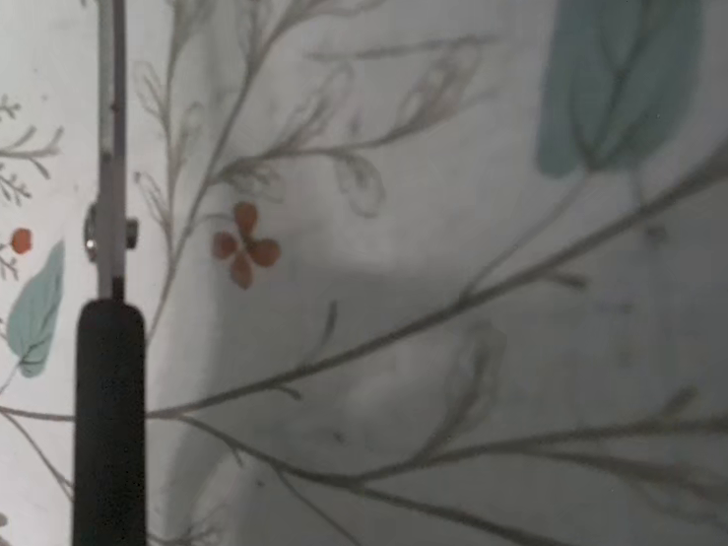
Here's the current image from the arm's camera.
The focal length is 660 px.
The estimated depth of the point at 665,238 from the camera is 80 millimetres.
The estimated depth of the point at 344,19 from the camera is 95 millimetres.
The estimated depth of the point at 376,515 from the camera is 94 millimetres.
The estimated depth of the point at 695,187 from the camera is 79 millimetres.
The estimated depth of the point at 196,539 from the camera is 110 millimetres.
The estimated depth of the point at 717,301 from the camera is 78 millimetres.
